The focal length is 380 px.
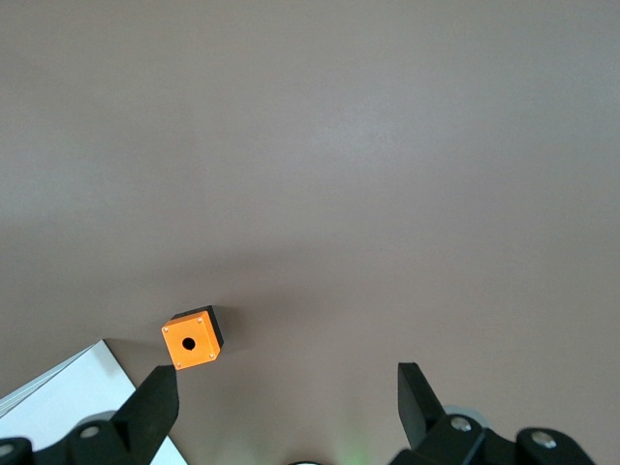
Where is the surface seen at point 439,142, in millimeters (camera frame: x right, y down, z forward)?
(217, -155, 637)

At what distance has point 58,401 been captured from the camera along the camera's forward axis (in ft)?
1.71

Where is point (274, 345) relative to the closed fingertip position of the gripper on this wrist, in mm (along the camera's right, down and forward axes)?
(-58, 144, 523)

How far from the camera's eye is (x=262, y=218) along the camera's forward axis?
2.144 feet

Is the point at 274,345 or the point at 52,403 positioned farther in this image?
the point at 274,345

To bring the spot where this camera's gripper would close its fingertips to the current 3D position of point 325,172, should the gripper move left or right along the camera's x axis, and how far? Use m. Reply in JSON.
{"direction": "right", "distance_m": 0.033}

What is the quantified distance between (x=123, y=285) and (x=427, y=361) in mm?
572

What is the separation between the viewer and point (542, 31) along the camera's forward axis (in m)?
0.61

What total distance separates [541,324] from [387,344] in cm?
28.7

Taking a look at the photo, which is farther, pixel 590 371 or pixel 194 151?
pixel 590 371

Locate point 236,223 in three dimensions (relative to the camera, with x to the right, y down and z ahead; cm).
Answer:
(-13.1, -1.9, 65.4)

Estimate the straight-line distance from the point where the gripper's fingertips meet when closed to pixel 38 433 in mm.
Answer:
495

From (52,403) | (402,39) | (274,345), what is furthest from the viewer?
(274,345)

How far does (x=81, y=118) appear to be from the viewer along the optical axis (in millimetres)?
628

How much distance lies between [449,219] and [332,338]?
11.78 inches

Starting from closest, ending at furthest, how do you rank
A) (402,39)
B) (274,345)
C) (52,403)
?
1. (52,403)
2. (402,39)
3. (274,345)

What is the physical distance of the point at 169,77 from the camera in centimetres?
61.9

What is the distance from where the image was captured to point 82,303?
0.67m

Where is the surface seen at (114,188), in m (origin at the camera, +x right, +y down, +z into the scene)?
(-0.341, -0.079, 0.644)

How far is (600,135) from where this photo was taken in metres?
0.64

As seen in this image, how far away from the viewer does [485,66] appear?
0.62 m

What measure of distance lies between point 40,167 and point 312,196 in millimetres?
470

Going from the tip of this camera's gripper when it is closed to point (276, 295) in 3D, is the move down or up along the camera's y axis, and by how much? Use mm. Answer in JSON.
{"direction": "down", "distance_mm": 51}

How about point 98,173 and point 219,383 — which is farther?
point 219,383

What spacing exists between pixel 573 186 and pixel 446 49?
0.33m

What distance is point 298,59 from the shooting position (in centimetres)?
61.7

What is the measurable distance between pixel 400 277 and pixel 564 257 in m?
0.30
